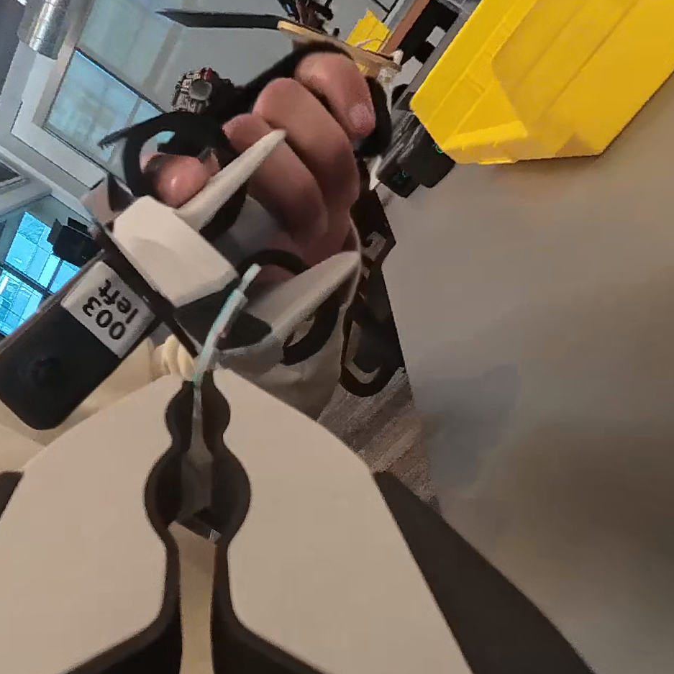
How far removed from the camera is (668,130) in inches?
16.21

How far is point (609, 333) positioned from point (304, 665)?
0.29 metres

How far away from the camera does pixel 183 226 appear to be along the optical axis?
157 millimetres

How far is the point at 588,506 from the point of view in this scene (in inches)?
10.06

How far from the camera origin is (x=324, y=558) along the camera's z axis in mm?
78

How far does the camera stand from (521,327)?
395mm

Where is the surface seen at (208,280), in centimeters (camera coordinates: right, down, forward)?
(-3.3, -1.3, 14.3)

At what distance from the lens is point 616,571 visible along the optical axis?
0.23m

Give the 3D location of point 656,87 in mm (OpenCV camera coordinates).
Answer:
(191, -151, 453)

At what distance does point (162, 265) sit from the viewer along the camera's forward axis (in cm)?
15.5

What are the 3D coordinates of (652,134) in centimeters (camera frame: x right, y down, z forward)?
(17.8, -11.5, 42.4)

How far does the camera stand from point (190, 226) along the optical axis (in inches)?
6.17

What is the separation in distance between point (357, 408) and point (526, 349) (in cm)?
215.7

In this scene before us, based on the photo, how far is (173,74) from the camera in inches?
200.45
